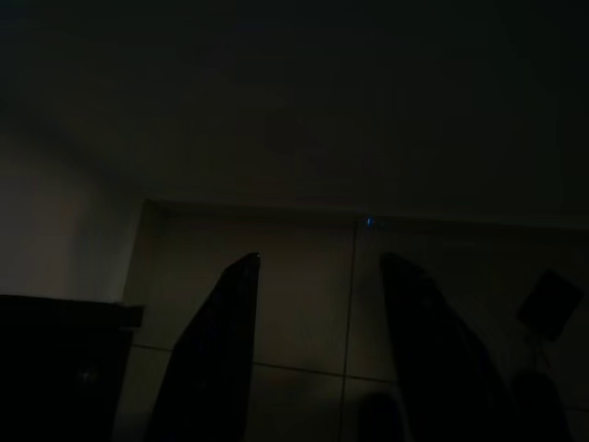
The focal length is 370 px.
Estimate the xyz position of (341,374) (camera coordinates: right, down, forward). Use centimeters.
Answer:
(8.0, 26.0, 62.2)

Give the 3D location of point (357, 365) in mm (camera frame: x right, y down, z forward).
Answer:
(107, 245, 624)

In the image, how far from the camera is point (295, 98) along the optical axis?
12.63 inches

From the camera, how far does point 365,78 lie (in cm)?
28.7

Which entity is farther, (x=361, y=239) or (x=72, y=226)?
(x=361, y=239)

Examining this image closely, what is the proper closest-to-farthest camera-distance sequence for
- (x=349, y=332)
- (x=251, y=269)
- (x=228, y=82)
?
(x=251, y=269) < (x=228, y=82) < (x=349, y=332)

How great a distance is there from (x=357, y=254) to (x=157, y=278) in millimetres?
387

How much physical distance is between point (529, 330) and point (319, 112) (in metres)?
0.529

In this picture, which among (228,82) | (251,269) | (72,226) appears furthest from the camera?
(72,226)

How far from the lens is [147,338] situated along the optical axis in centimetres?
68.0

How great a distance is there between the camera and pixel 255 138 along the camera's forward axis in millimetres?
403

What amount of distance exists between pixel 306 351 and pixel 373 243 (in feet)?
0.739

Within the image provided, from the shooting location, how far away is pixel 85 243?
53.2 centimetres

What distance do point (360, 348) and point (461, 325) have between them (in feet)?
1.942

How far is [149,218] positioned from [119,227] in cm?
8.0

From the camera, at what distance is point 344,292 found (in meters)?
0.658

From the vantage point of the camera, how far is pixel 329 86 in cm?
30.0

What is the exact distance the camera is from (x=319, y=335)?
64.4 cm

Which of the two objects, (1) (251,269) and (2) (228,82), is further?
(2) (228,82)

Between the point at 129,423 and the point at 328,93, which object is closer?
the point at 328,93

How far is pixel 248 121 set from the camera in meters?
0.367

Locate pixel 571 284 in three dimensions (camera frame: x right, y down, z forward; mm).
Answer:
(467, 106, 611)

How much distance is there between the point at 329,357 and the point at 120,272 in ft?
1.271
